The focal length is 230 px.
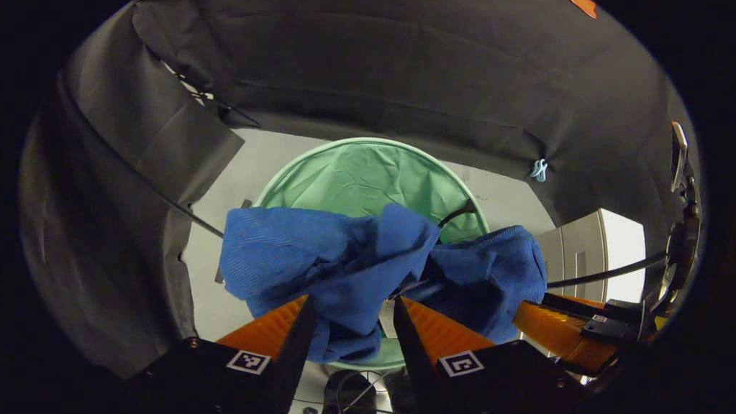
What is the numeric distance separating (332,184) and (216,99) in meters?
0.70

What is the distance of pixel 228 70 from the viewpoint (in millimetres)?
556

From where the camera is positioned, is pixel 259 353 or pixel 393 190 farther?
pixel 393 190

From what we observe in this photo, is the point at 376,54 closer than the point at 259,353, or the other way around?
the point at 259,353

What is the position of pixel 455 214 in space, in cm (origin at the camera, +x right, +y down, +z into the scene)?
(17.1, 1.7, 42.4)

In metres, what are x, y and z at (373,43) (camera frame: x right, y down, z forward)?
(0.020, -0.518, 0.489)

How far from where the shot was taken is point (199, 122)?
63.3 cm

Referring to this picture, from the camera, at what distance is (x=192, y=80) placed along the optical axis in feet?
1.70

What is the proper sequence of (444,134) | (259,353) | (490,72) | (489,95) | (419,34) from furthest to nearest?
(444,134), (489,95), (490,72), (419,34), (259,353)

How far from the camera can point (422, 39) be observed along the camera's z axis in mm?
458

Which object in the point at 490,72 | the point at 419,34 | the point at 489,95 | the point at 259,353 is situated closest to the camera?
the point at 259,353

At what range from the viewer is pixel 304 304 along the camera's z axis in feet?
0.44

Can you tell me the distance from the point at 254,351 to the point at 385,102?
2.693 feet

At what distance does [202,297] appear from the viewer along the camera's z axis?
57.7 centimetres

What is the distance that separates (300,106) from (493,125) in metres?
0.75

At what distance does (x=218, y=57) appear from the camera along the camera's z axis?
0.48 metres

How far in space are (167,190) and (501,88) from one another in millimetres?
1238

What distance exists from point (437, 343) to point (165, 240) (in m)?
0.93

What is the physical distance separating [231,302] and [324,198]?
1.717 feet

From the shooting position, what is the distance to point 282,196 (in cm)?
36.2

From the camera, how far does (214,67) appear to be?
526 mm

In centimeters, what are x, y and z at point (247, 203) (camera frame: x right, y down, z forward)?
(-44.1, -1.2, 76.0)

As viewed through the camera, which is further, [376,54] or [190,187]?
[190,187]
